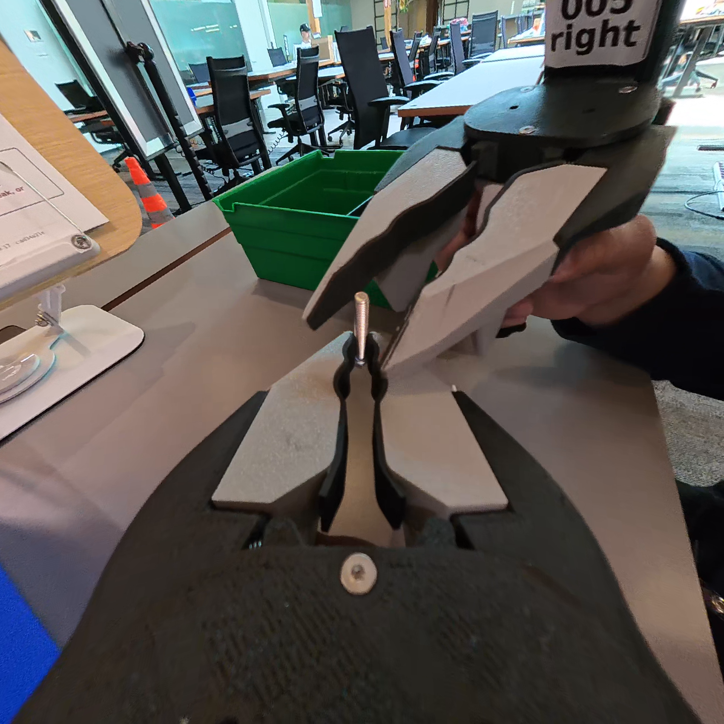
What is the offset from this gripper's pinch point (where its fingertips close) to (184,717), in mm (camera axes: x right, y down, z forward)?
(-21, 58, -116)

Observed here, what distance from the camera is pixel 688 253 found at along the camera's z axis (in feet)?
0.646

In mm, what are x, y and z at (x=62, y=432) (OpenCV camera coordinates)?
(-260, 61, 264)

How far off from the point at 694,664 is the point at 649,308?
0.185m

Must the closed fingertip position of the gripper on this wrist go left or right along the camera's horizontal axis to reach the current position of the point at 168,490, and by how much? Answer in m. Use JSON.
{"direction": "left", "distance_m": 0.042}

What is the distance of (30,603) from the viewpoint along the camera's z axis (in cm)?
17.8

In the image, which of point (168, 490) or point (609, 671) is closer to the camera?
point (609, 671)

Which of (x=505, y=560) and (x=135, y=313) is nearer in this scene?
(x=505, y=560)

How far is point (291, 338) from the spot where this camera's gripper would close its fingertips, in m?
0.185

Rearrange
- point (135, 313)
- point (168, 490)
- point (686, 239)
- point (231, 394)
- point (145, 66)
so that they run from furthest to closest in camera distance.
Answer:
point (686, 239), point (145, 66), point (135, 313), point (231, 394), point (168, 490)

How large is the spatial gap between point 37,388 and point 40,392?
0.010 m

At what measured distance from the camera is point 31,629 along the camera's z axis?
0.550 ft

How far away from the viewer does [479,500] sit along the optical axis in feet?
0.213

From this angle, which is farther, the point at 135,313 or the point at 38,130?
the point at 135,313

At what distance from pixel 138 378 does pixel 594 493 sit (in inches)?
15.30

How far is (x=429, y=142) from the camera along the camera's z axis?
0.145 m

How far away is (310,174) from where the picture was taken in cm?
45.7

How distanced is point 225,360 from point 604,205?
30.5cm

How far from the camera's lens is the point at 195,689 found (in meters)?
0.039

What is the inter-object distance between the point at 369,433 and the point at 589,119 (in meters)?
0.205

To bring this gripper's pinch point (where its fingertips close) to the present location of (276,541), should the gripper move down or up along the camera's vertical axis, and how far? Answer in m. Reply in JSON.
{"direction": "down", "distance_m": 0.048}

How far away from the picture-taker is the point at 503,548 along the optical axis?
0.057m

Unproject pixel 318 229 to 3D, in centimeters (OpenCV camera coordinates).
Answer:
(-4.2, -13.0, 29.6)

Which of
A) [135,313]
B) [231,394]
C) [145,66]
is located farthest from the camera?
[145,66]

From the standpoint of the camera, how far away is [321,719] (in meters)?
0.037

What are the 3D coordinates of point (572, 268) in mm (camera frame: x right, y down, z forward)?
(93, -41, 134)

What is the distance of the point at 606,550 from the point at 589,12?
24.8 centimetres
